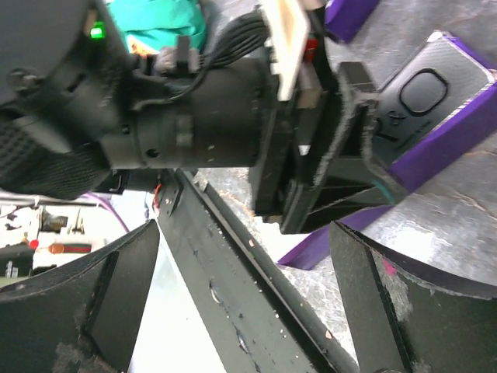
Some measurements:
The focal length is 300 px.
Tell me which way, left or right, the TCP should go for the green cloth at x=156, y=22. left
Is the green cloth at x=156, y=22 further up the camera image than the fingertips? yes
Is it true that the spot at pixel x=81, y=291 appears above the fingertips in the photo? no
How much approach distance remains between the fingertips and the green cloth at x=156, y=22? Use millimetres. 412 millimeters
